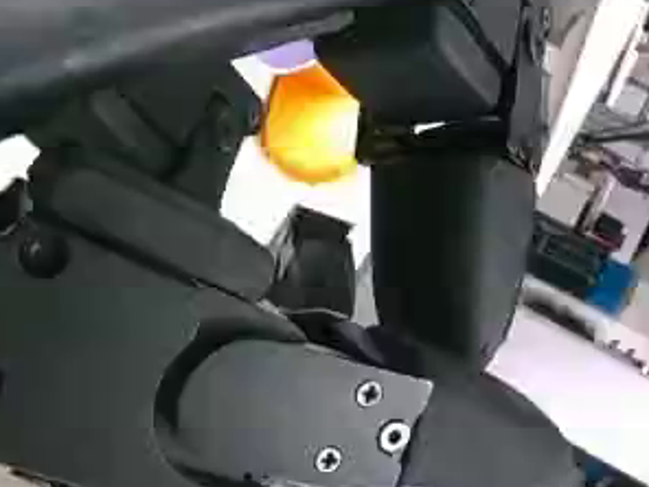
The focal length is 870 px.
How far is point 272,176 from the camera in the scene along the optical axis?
0.488 metres

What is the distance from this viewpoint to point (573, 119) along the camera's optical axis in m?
1.636

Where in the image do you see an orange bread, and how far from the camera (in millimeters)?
(305,126), 438 millimeters

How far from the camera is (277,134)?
1.449ft

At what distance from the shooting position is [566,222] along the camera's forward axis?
5.587 m

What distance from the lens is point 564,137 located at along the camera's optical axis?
5.402 feet

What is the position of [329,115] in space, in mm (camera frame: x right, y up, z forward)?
(3, 65, 438)

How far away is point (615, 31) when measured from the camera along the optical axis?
1557 mm

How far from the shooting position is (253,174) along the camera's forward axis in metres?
0.461

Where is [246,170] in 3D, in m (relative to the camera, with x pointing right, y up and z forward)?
(-0.039, 0.038, 0.452)

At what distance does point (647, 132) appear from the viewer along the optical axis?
10.003ft
